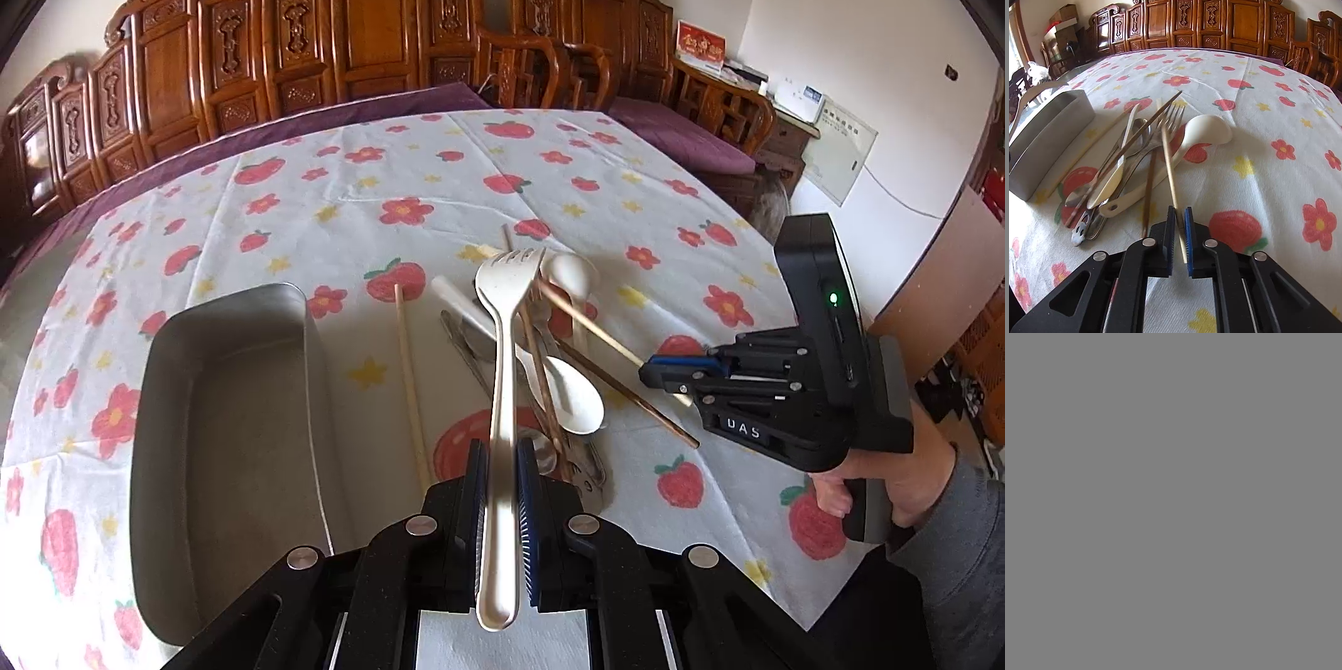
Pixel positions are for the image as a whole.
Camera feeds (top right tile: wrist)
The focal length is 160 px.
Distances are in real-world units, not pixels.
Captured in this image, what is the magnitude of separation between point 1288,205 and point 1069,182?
0.820ft

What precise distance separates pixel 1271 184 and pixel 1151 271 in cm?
13.4

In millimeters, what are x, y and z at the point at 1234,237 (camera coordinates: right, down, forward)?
(48, 58, 114)

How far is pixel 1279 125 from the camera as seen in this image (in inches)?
7.34

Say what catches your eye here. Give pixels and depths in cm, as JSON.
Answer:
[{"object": "metal fork", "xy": [1166, 126], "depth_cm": 19.6}, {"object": "light wooden chopstick", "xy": [1169, 163], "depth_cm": 15.6}, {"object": "white soup spoon", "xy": [1206, 130], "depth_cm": 16.2}, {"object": "metal spoon", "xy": [1077, 196], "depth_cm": 14.4}, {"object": "cream spoon", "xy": [1111, 189], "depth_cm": 13.5}]

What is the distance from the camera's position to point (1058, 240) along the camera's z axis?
124mm

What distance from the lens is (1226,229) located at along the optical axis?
0.119m

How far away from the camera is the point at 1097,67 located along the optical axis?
0.545m

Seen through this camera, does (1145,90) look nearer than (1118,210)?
No

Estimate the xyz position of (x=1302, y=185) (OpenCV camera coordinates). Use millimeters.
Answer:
(136, 19, 129)

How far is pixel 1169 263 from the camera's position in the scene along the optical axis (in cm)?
6.7

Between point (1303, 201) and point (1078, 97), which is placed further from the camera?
point (1078, 97)

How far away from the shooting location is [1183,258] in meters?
0.108

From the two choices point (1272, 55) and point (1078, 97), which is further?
point (1272, 55)

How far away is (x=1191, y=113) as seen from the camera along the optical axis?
216mm

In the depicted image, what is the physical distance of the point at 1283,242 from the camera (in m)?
0.102

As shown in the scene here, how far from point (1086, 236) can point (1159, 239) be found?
0.093 meters

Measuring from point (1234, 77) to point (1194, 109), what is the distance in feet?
0.547
